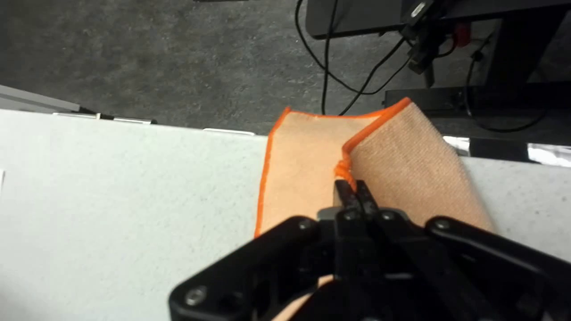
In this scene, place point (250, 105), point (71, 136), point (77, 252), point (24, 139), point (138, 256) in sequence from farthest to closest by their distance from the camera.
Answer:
1. point (250, 105)
2. point (24, 139)
3. point (71, 136)
4. point (77, 252)
5. point (138, 256)

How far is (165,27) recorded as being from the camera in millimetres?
1841

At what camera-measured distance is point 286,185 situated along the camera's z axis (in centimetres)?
28.8

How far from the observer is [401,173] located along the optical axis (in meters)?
0.214

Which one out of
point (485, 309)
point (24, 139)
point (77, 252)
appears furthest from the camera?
point (24, 139)

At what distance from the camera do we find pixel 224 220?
0.320 m

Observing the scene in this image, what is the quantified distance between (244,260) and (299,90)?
4.289 ft

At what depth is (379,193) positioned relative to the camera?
0.699 ft

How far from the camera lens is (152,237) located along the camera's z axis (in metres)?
0.363

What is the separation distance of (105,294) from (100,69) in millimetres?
2072

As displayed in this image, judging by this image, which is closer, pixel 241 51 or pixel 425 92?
pixel 425 92

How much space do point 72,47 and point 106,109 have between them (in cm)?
67.7

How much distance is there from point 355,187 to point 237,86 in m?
1.442

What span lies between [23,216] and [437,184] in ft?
1.890

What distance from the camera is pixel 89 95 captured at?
6.837 feet

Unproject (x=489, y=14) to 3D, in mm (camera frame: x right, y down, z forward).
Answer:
(222, -161, 360)

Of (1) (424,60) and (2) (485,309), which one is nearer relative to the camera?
(2) (485,309)

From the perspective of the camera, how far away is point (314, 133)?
0.283m

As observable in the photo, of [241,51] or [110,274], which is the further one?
[241,51]

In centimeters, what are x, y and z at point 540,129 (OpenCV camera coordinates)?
(73.9, -9.3, 95.4)

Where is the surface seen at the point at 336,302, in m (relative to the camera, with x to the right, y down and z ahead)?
(0.013, 0.037, 0.086)

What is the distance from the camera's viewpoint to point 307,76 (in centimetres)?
135.5

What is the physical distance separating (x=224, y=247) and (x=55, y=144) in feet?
1.122
